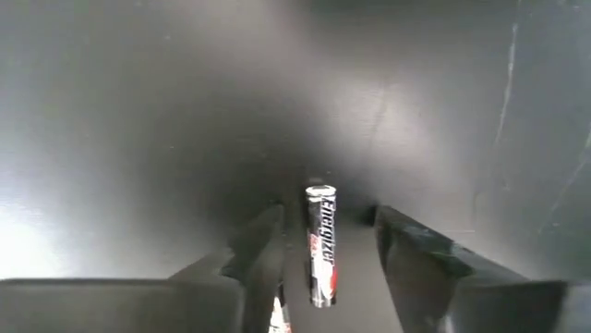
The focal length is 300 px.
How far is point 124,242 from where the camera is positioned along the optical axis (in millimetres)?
110

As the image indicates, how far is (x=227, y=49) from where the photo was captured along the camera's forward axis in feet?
0.326

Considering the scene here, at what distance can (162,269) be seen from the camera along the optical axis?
11.3 cm

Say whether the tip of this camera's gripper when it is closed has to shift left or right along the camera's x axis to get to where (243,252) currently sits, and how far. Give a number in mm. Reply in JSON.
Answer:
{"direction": "left", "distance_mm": 23}

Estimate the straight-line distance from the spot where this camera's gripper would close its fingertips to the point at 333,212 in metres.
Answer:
0.004

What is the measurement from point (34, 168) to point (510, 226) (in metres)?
0.180

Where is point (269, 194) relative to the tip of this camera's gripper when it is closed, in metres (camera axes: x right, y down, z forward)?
(-0.022, -0.009, 0.001)

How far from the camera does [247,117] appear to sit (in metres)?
0.105

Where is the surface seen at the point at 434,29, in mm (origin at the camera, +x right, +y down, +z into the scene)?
(47, -48, 103)

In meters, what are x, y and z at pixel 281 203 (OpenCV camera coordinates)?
(-0.007, 0.013, 0.110)

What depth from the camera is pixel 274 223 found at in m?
0.088

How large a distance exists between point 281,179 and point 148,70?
58 mm

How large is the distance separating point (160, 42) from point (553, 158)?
152 mm

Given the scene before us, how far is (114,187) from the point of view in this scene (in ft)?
0.348

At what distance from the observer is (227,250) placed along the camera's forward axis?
0.227 feet

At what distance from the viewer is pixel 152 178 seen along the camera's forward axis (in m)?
0.107

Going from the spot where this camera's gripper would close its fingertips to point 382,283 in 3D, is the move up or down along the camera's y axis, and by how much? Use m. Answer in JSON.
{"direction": "down", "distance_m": 0.028}

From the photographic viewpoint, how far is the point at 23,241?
0.352 ft

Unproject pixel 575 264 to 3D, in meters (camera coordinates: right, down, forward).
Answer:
(0.117, 0.041, 0.125)

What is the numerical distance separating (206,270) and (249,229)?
2.2cm

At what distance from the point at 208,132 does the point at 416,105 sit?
0.246 feet
